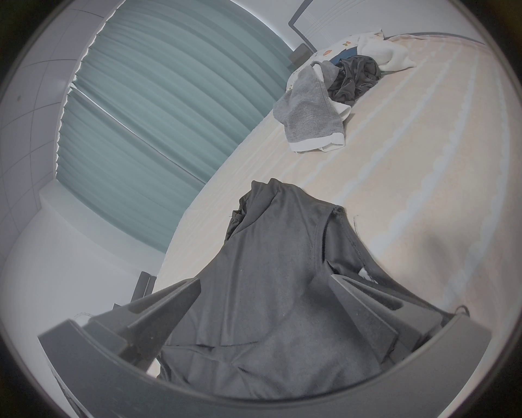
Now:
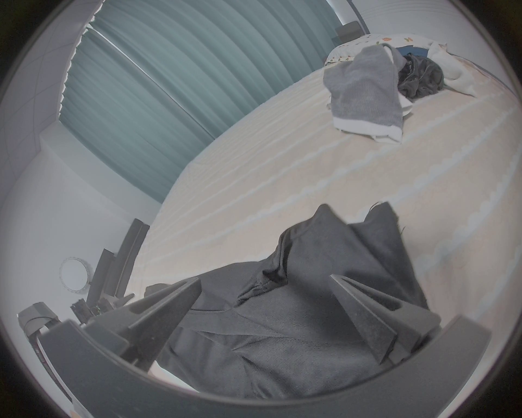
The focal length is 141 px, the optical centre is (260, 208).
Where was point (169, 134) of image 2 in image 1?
[164, 186]
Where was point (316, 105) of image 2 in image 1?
[279, 135]
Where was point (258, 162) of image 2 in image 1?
[239, 197]
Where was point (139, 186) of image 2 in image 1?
[142, 239]
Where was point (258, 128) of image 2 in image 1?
[238, 167]
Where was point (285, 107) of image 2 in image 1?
[257, 143]
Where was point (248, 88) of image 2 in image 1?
[226, 132]
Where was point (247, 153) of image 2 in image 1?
[231, 191]
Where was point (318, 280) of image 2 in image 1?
[288, 280]
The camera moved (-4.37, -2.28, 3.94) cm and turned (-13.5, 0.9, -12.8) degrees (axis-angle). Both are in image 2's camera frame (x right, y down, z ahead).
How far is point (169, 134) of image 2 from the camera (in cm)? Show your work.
In image 1: (164, 186)
Lens distortion: too large to triangulate
Depth by eye ≈ 129.8 cm
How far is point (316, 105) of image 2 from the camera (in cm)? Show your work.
In image 1: (279, 135)
Lens distortion: too large to triangulate
Depth by eye ≈ 35.6 cm
